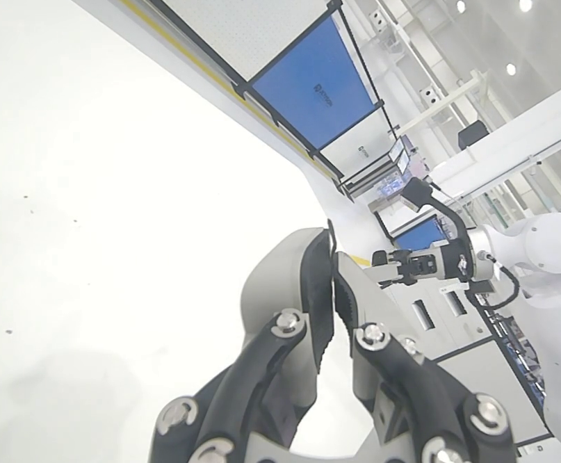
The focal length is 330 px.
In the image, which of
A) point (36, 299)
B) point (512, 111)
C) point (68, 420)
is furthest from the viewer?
point (512, 111)

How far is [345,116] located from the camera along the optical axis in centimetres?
318.2

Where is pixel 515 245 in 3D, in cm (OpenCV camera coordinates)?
(28.7, 1.6, 34.5)

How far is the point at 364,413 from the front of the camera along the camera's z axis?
16.50 inches

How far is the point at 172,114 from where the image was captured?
442 mm

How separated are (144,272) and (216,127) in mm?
333

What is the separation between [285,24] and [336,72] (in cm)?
63.9

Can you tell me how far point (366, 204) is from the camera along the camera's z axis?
4.66 meters

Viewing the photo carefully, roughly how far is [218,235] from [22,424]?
24.2cm

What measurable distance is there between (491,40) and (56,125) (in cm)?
563.6

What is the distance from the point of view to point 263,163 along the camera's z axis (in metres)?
0.63

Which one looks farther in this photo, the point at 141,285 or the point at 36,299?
the point at 141,285

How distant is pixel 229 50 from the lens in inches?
90.50

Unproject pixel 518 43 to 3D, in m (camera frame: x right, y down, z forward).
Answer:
(3.047, -2.438, 3.749)

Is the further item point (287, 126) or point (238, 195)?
point (287, 126)

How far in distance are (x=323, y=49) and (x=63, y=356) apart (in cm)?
278.0

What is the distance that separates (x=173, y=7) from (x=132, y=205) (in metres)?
2.16

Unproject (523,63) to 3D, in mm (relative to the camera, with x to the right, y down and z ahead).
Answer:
(3190, -2229, 3811)

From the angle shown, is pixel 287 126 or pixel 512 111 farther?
pixel 512 111

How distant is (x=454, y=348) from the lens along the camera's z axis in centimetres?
103.7

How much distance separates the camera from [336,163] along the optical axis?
386.8 cm

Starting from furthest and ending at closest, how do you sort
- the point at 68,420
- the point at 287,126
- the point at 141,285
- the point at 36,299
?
the point at 287,126 → the point at 141,285 → the point at 36,299 → the point at 68,420

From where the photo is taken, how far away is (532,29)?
345.8 centimetres
